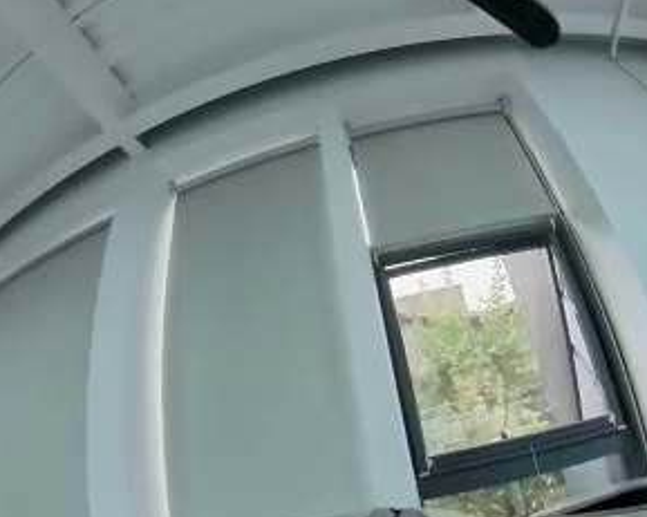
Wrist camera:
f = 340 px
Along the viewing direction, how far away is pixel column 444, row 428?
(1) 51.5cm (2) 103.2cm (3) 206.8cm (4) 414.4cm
(2) 103.2cm
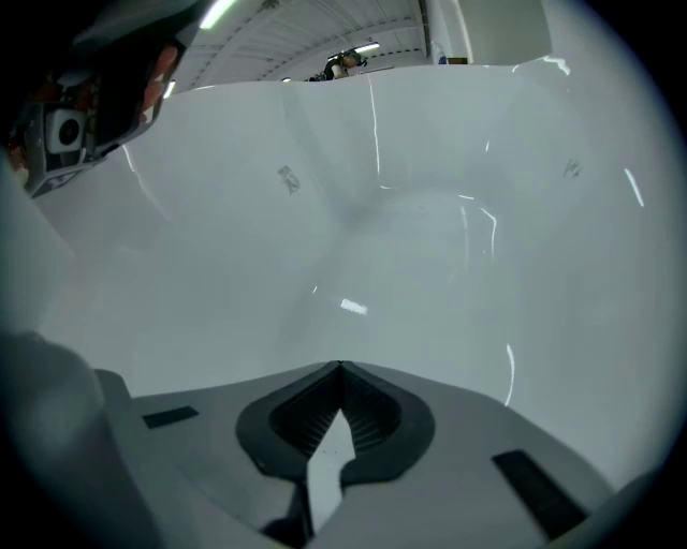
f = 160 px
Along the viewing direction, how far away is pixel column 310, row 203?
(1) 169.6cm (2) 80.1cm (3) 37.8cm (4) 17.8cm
(3) 37.8cm
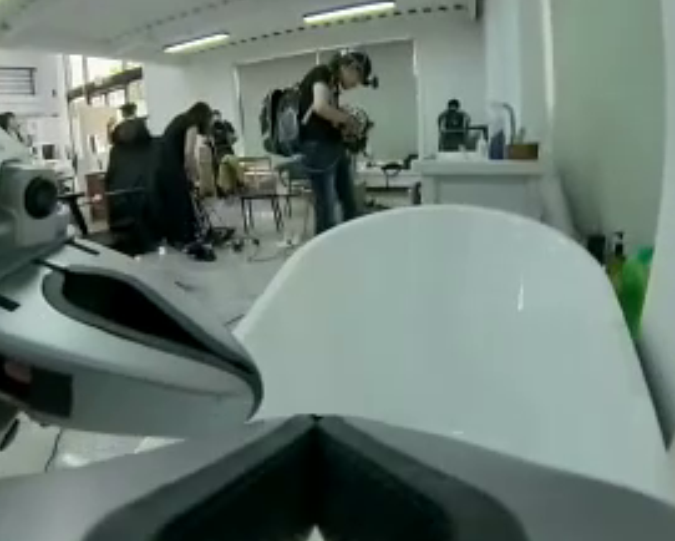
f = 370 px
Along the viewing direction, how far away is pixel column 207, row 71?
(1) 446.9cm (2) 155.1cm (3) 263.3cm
(1) 446.9cm
